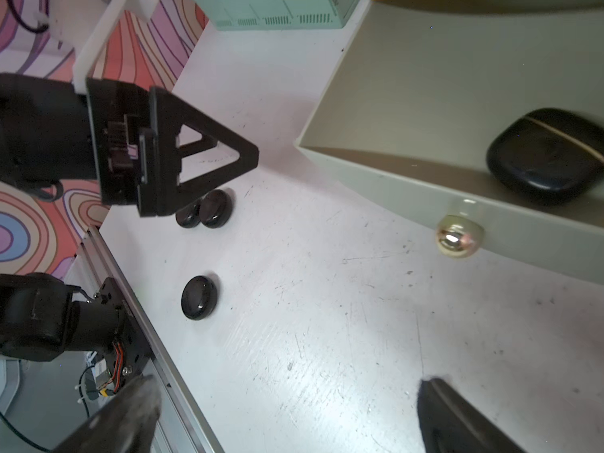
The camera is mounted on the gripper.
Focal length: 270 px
In the left-right direction, the gold knob is displaced from the claw by 8.9 cm right.
Lining the jaws up with the case requires a translation of 14.6 cm right and 5.9 cm up.
From the lens, the case is about 15.4 cm away.
